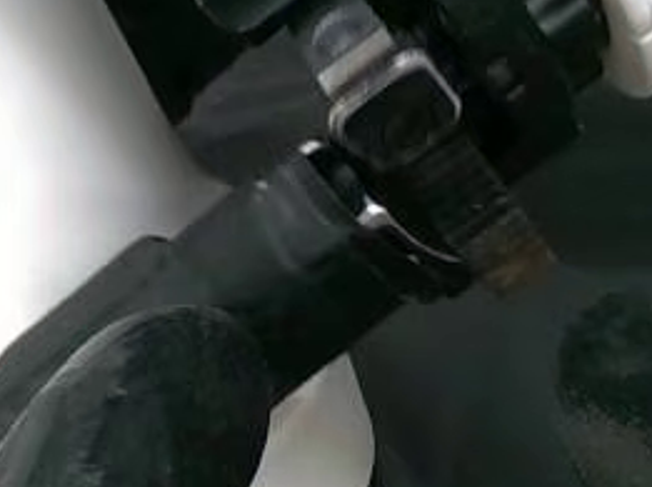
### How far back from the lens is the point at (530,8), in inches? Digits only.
4.3

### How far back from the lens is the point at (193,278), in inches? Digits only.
4.5

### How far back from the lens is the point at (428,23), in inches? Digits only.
4.4

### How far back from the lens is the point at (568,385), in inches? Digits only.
4.0

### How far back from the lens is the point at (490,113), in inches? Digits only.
4.6

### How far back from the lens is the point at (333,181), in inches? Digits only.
4.4

